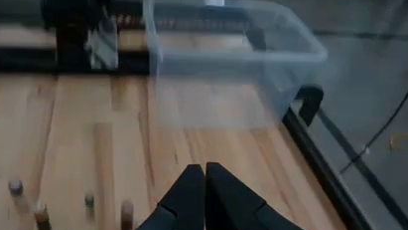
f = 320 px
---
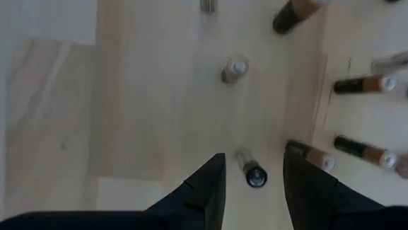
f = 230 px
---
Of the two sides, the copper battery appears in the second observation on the right.
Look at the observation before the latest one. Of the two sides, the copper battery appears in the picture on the left.
